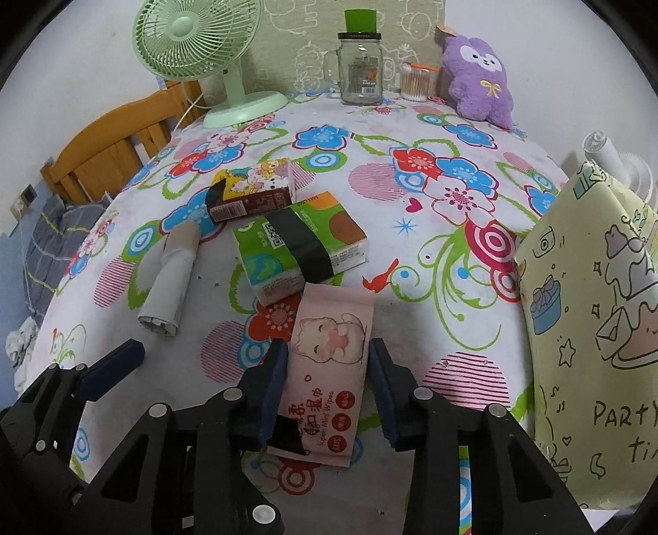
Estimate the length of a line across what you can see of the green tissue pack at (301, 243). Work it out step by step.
True size ≈ 7.1 cm
Edge pixels: (243, 268), (354, 221)
Size in the image = sqrt((354 - 243)^2 + (268 - 221)^2) = 121 px
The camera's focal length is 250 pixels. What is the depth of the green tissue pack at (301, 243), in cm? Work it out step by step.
Distance from the camera = focal length * true size / size in the image = 250 * 7.1 / 121 = 14.7 cm
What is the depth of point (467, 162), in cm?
23.3
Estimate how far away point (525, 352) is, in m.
0.12
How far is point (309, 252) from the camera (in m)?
0.14
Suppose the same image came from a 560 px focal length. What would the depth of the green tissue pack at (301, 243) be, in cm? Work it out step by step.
Distance from the camera = focal length * true size / size in the image = 560 * 7.1 / 121 = 32.9 cm
